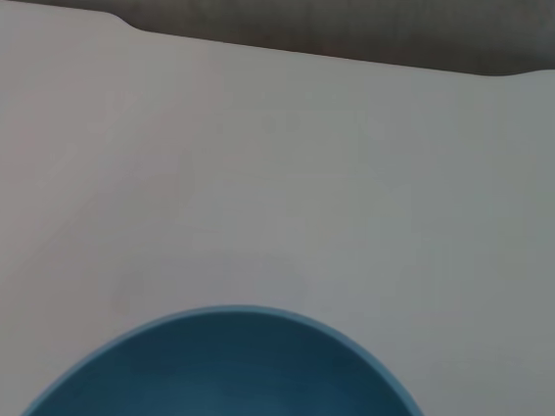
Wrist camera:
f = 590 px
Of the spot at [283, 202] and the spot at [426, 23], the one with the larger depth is the spot at [426, 23].
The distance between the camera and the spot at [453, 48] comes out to 19.6 inches.
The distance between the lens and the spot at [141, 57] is 20.3 inches.
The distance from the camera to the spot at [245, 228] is 14.0 inches.
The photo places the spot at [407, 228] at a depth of 13.7 inches.
